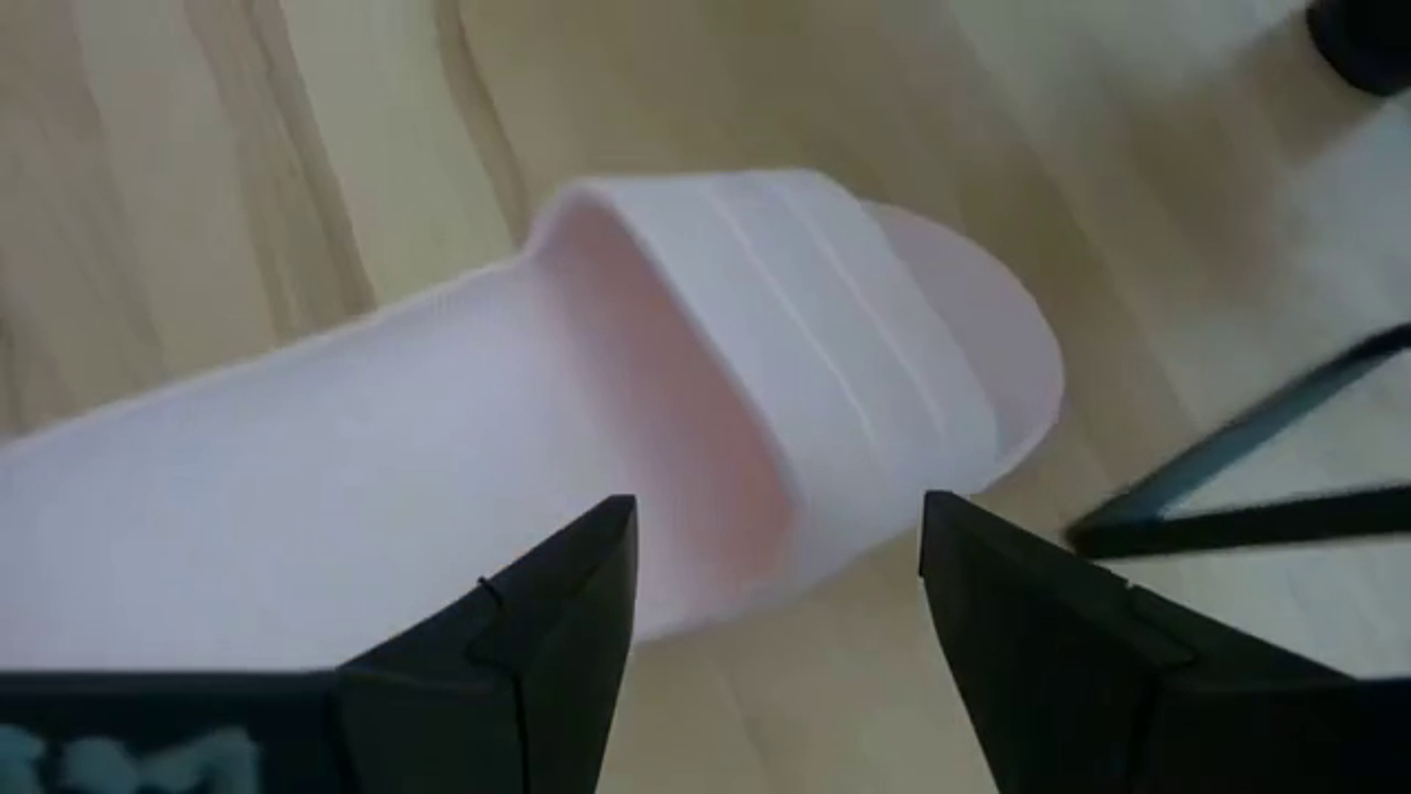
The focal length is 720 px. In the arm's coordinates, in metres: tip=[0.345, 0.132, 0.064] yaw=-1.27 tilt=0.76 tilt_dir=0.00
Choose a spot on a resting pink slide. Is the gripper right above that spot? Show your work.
Resting pink slide: at (752, 353)
Going straight down, the gripper lands at: (670, 576)
Error right in the image: about 0.001 m
Error up in the image: about 0.033 m
Image right, in the arm's axes = (cos(yaw), sin(yaw)) = (cos(-1.27), sin(-1.27)) = (0.296, -0.955)
Image up, in the arm's axes = (-sin(yaw), cos(yaw)) = (0.955, 0.296)
Move = error right * image right + error up * image up = 0.001 * (0.296, -0.955) + 0.033 * (0.955, 0.296) = (0.032, 0.009) m
New position = tip + move = (0.345, 0.132) + (0.032, 0.009) = (0.377, 0.141) m
Distance to move = sqrt(0.032^2 + 0.009^2) = 0.033 m
Lined up (within 0.02 m)? 0.033 >= 0.02, so no
